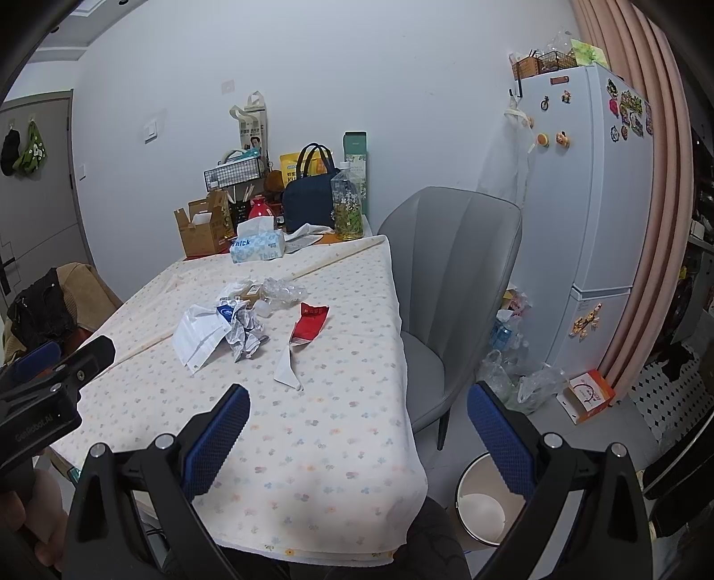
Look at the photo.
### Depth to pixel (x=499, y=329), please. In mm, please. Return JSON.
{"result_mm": 1053}

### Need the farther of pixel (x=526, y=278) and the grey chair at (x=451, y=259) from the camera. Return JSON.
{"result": "pixel (x=526, y=278)"}

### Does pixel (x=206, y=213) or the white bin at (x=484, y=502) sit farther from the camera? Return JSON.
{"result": "pixel (x=206, y=213)"}

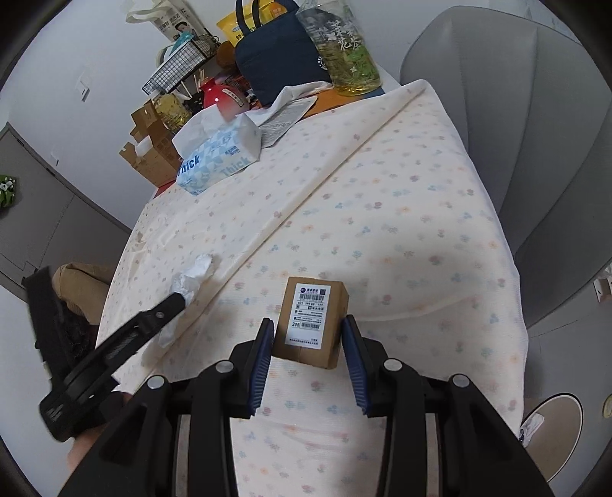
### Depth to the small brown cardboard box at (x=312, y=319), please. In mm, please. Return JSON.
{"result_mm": 112}

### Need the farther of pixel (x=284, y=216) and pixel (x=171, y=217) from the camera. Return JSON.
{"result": "pixel (x=171, y=217)"}

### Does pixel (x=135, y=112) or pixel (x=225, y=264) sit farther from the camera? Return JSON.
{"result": "pixel (x=135, y=112)"}

